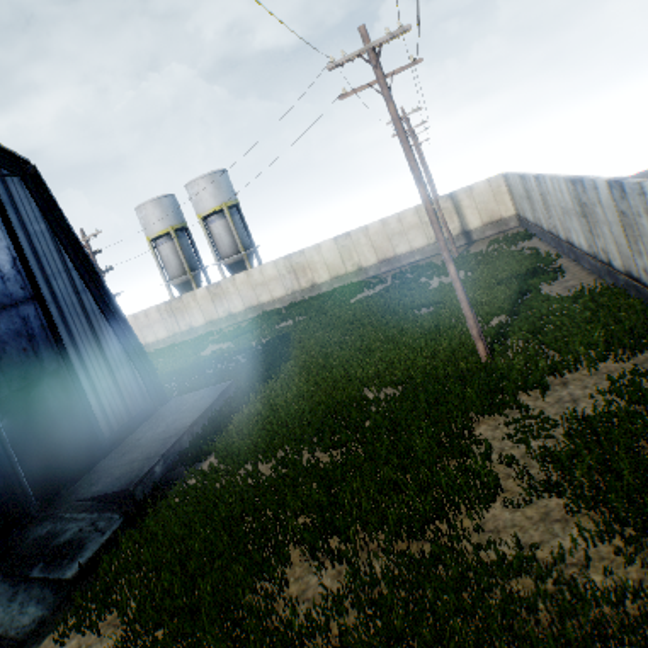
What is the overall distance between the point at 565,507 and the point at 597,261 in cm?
1254

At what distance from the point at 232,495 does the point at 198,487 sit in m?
1.63

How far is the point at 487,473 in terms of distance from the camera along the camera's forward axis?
413 inches

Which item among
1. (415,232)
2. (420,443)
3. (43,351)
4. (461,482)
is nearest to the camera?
(461,482)

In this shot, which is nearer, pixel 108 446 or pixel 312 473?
pixel 312 473

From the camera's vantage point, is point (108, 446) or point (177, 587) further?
point (108, 446)

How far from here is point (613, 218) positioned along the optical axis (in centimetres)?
1567

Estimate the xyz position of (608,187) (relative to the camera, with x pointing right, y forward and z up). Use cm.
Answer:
(728, 1502, 360)

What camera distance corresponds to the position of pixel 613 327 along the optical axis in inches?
592

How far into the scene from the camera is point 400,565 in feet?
29.7

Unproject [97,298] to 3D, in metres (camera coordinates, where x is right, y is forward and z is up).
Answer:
(-9.20, 21.06, 1.04)

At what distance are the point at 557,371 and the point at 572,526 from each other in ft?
19.2

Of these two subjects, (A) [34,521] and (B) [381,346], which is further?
(B) [381,346]

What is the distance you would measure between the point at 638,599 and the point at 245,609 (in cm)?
555

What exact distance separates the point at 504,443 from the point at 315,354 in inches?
469

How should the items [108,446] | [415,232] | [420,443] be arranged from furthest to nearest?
[415,232] → [108,446] → [420,443]

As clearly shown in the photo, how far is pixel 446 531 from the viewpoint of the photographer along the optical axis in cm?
957

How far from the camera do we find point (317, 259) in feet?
133

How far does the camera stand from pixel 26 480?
15.6 meters

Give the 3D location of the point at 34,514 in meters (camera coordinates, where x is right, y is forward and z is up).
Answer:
(-8.34, 15.15, -5.47)

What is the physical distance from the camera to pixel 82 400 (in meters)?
18.4

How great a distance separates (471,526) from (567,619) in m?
2.38

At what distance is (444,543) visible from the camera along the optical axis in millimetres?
9217
